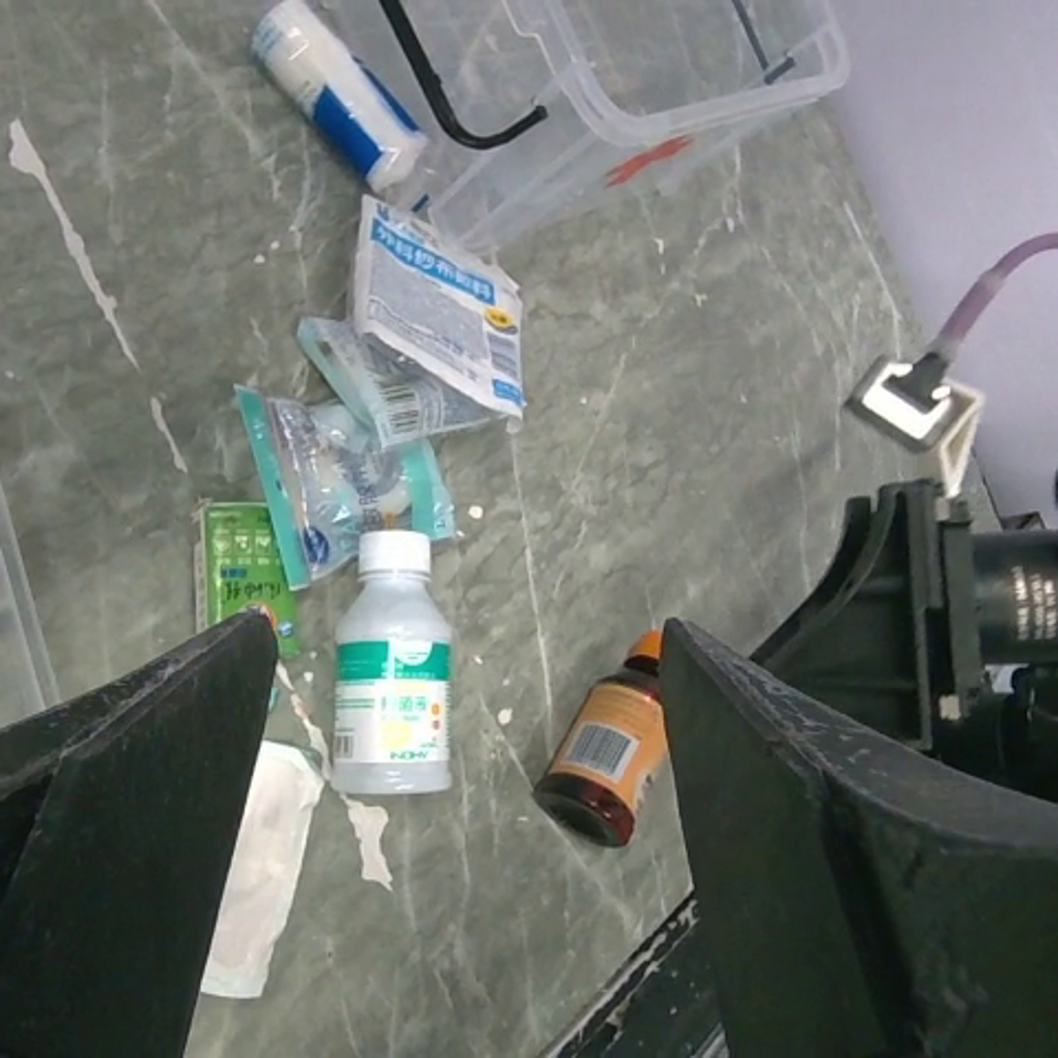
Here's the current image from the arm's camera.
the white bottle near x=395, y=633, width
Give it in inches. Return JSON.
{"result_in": 1.6}

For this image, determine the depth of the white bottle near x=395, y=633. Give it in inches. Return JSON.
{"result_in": 12.7}

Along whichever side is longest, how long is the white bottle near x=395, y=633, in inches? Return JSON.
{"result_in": 3.8}

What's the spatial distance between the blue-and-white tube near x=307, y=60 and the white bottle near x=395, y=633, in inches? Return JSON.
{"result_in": 9.8}

